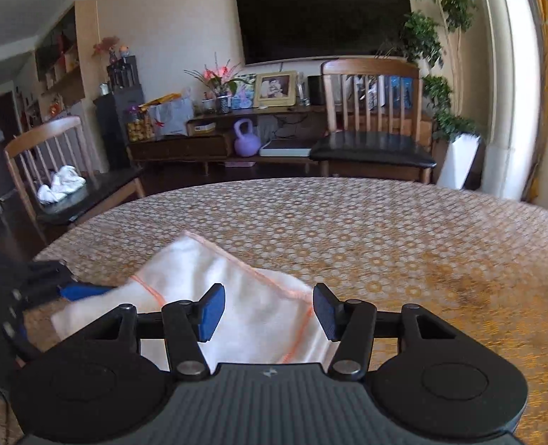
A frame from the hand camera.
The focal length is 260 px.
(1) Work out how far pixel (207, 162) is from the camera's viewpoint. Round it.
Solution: About 7 ft
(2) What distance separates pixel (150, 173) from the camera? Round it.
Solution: About 8 ft
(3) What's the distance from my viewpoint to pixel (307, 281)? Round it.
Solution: About 1 ft
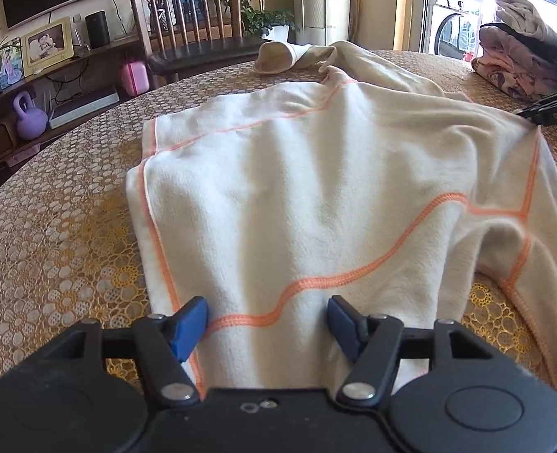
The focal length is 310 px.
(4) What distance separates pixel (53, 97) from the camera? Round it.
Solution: About 4 ft
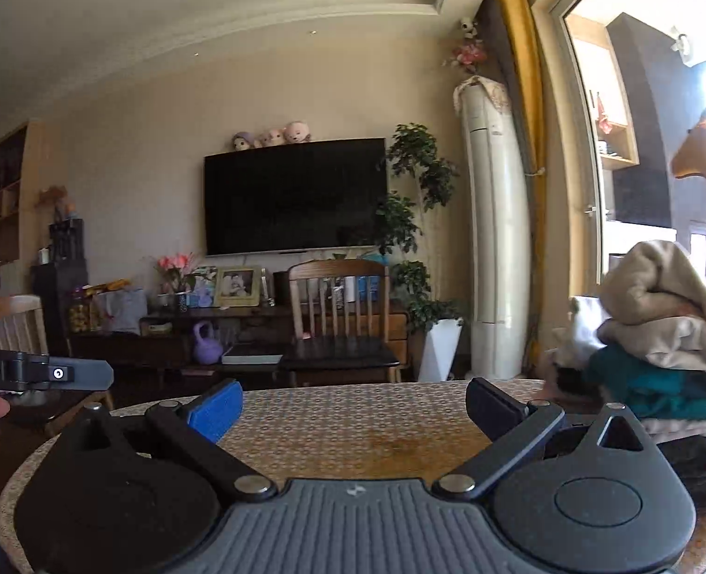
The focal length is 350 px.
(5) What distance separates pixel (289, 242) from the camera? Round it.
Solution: About 7 ft
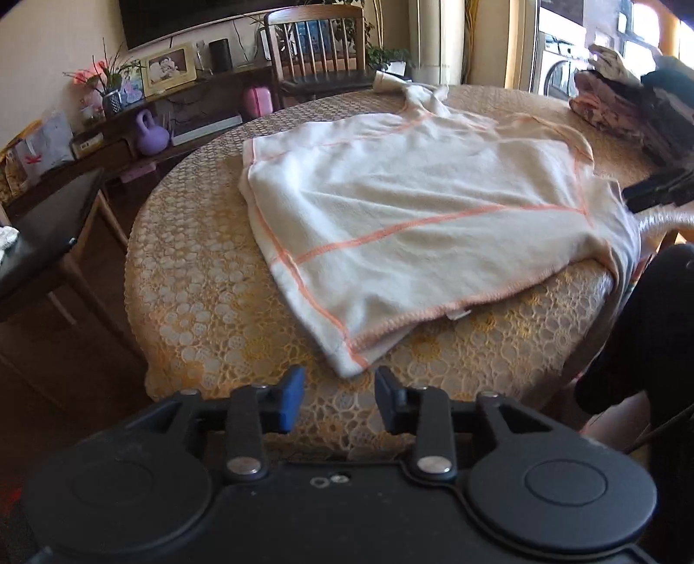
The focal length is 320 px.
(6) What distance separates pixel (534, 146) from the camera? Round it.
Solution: About 1 ft
